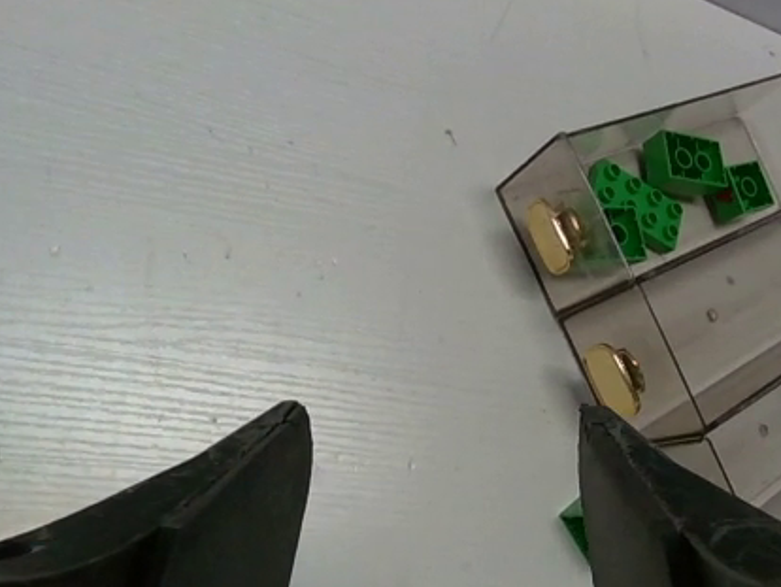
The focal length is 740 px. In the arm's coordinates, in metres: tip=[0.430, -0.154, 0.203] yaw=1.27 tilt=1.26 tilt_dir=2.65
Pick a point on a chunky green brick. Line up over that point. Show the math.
Chunky green brick: pixel (681, 161)
Where the gripper would land: (237, 503)
Offset right in the picture: about 0.239 m
Offset up in the picture: about 0.214 m
Picture right, in the arm's axes = (cos(yaw), sin(yaw)) = (cos(1.27), sin(1.27)) = (0.296, 0.955)
Picture up, in the arm's axes = (-sin(yaw), cos(yaw)) = (-0.955, 0.296)
Move = offset right * picture right + offset up * picture up = 0.239 * (0.296, 0.955) + 0.214 * (-0.955, 0.296) = (-0.134, 0.292) m
Goal = tip + move = (0.430, -0.154) + (-0.134, 0.292) = (0.296, 0.138) m
Length of the move = sqrt((-0.134)^2 + 0.292^2) = 0.321 m
Lined up to begin with (within 0.02 m)? 0.321 >= 0.02, so no
